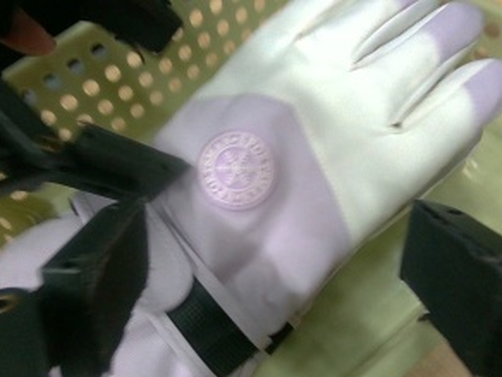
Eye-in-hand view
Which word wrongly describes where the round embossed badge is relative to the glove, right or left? right
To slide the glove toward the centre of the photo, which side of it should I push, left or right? right
